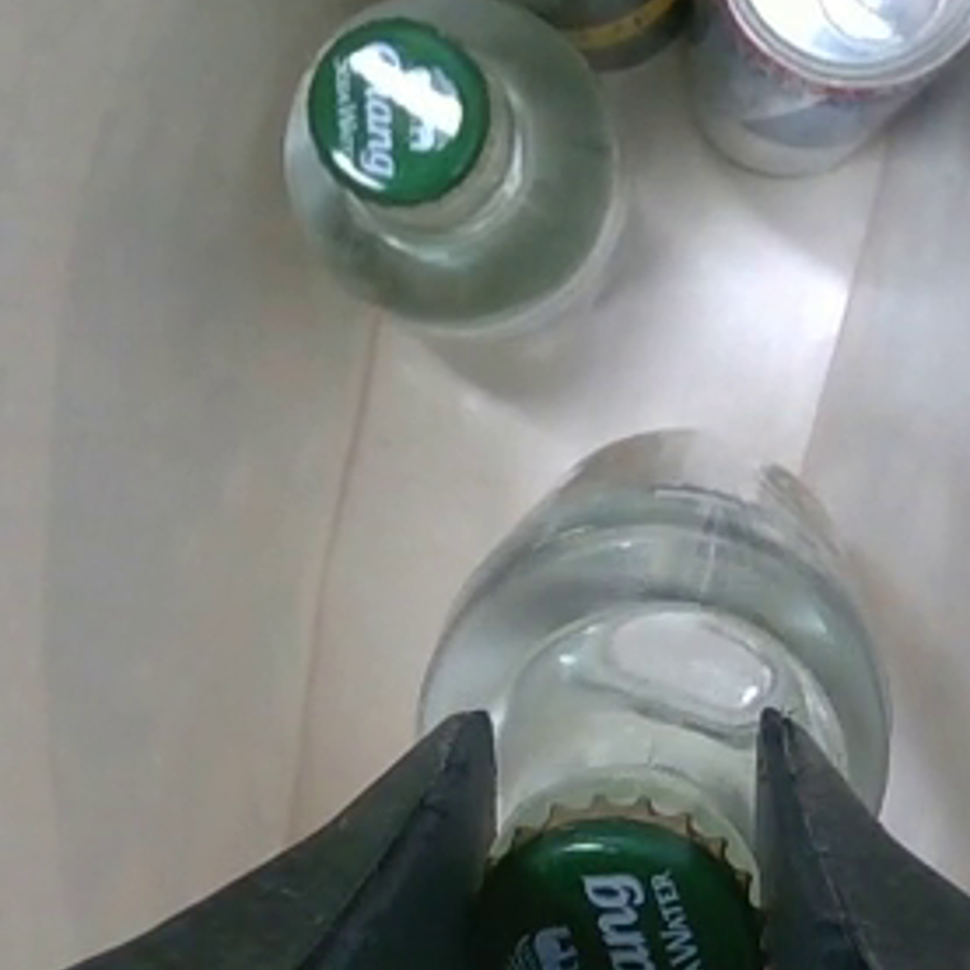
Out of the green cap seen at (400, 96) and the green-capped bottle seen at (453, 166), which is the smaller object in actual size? green cap
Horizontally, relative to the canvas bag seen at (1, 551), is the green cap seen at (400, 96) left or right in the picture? right
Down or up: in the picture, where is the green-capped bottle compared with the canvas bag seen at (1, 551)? up
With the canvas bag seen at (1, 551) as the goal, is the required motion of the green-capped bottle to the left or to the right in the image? left
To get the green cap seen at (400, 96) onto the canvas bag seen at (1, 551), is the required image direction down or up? down
